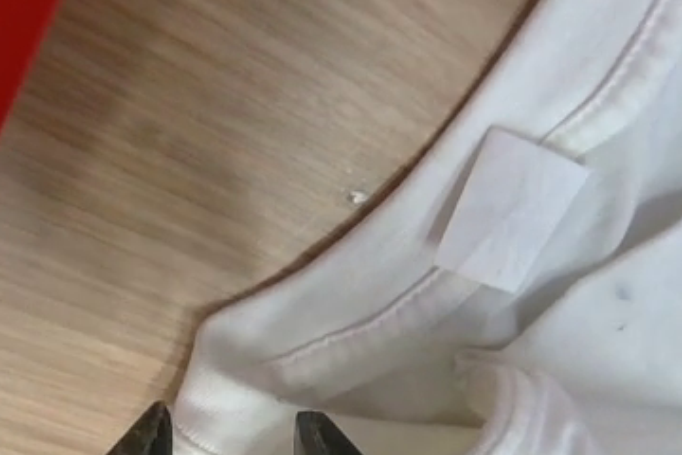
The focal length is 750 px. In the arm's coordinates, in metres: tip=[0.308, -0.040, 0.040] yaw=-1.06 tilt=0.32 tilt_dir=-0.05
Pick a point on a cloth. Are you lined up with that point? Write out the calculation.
Cloth: pixel (662, 376)
Where the gripper would land: (217, 347)
Gap right in the picture ≈ 0.119 m
Gap up in the picture ≈ -0.022 m
Picture right, in the arm's axes = (cos(yaw), sin(yaw)) = (cos(-1.06), sin(-1.06)) = (0.489, -0.872)
Picture up, in the arm's axes = (-sin(yaw), cos(yaw)) = (0.872, 0.489)
Move = gap right × picture right + gap up × picture up = 0.119 × (0.489, -0.872) + (-0.022) × (0.872, 0.489) = (0.039, -0.115) m
New position = tip + move = (0.308, -0.040) + (0.039, -0.115) = (0.347, -0.155) m
Distance to move = √(0.039² + (-0.115)²) = 0.121 m
Lined up (within 0.02 m)? 0.121 ≥ 0.02, so no
